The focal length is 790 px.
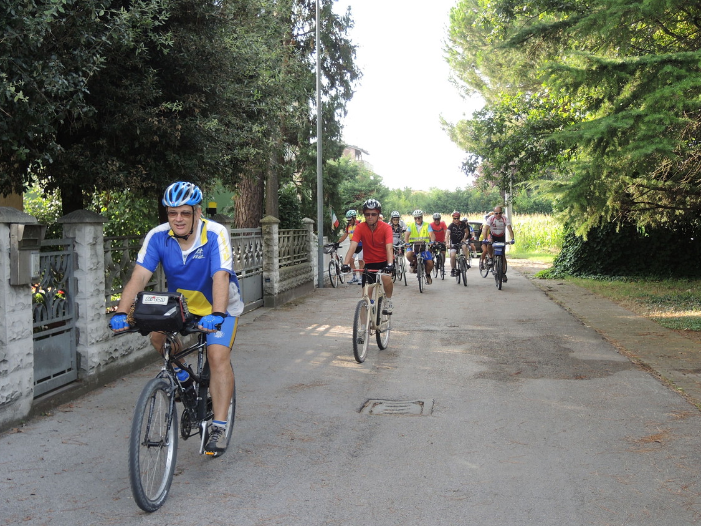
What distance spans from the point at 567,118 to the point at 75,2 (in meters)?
18.0

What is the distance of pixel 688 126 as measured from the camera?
12.5m

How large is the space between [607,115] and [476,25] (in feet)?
96.4

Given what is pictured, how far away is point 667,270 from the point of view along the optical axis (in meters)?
23.1

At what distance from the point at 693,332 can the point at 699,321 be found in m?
1.22

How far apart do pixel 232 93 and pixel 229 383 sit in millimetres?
5644

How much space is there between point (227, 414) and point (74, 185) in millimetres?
5569

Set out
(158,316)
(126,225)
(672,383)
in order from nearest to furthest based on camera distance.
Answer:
(158,316) < (672,383) < (126,225)

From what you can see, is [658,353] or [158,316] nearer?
[158,316]

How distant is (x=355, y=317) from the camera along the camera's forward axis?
9.88 meters

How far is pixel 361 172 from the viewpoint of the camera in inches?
2847

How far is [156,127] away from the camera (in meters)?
8.73

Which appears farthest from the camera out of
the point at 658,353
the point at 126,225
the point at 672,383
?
the point at 126,225

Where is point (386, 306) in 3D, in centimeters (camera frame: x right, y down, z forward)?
(48, 58, 1075)

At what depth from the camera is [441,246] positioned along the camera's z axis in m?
23.3

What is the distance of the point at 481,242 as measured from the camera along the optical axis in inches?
1000

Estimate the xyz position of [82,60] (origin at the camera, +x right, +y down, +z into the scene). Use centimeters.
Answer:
(-253, -190, 743)

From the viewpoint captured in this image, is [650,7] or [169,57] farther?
[650,7]

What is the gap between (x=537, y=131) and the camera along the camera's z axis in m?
23.9

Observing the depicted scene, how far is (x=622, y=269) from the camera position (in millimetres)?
23855

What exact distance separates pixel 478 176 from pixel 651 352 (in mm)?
44198

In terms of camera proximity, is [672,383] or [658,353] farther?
[658,353]

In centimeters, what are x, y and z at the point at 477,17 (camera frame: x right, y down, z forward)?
(636, -1229, 3959)
